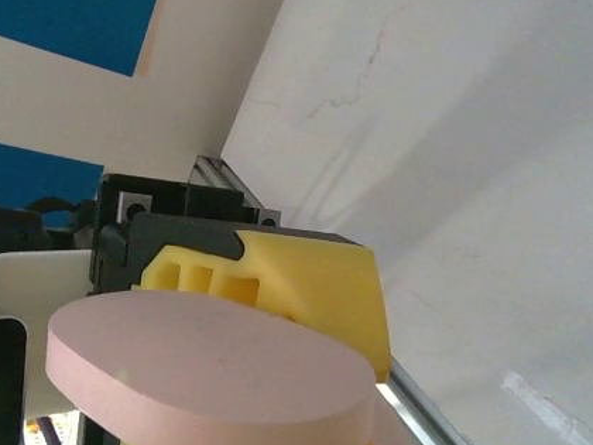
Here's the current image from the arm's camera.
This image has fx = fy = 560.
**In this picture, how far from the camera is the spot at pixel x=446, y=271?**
0.434 m

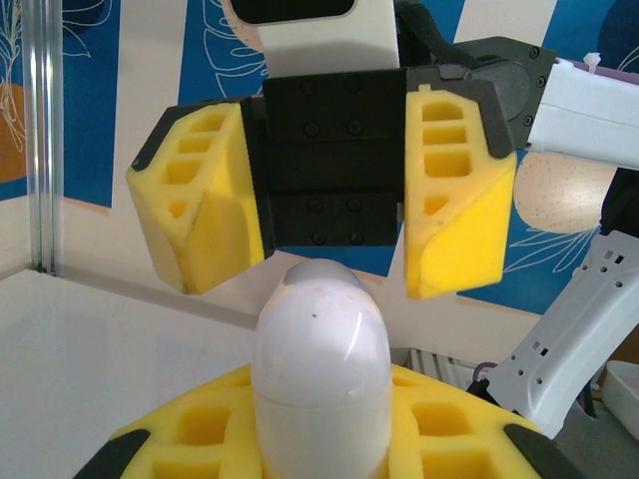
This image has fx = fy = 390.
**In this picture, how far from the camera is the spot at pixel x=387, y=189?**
0.150 m

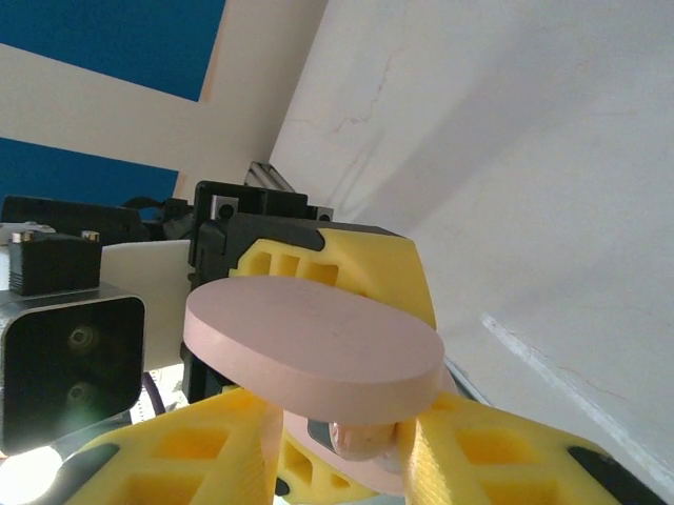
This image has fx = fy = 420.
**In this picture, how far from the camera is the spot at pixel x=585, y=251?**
0.323 m

